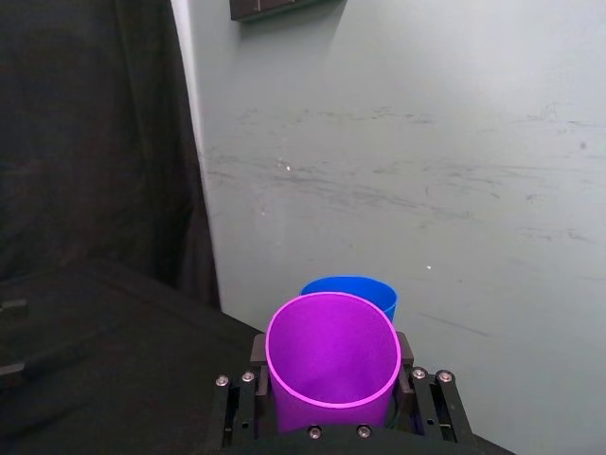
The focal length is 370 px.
[request] Estimate depth: pixel (555, 91).
[reply] 0.462 meters
[request] Estimate depth: the purple cup at pixel (331, 366).
[reply] 0.173 meters
[request] Estimate depth: the blue cup at pixel (365, 289).
[reply] 0.274 meters
[request] Estimate depth: pixel (202, 244).
[reply] 1.043 meters
